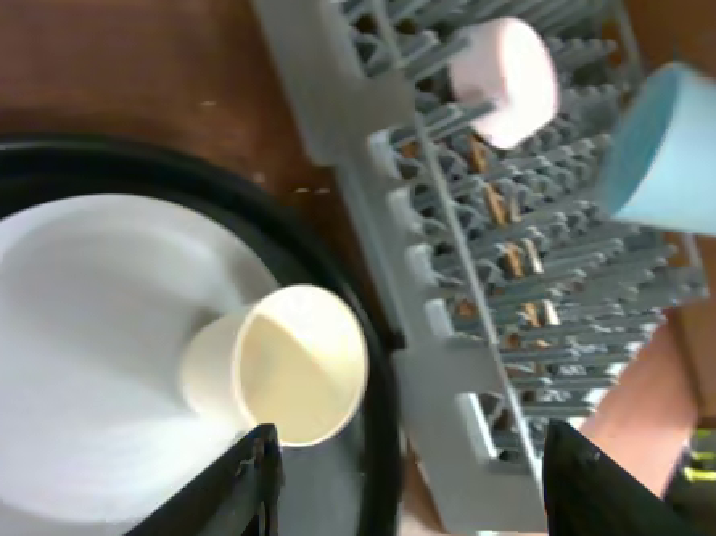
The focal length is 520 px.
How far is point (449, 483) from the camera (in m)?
0.403
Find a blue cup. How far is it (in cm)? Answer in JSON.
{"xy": [703, 152], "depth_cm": 23.5}
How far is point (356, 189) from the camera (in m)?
0.375
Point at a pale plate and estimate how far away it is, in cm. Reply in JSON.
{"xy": [44, 345], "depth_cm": 25.0}
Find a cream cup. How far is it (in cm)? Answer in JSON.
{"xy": [287, 369], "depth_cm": 30.6}
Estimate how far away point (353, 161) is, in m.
0.371
